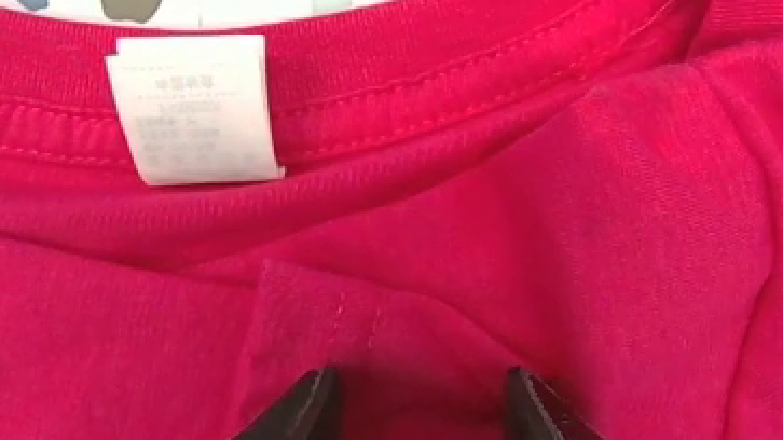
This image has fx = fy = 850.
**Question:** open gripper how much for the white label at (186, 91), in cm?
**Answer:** roughly 2.5 cm

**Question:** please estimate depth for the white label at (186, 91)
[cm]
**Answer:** About 14.2 cm.

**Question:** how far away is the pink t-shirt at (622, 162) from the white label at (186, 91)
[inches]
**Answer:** About 2.9 in.

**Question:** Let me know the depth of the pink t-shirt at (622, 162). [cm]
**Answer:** 13.6 cm from the camera.

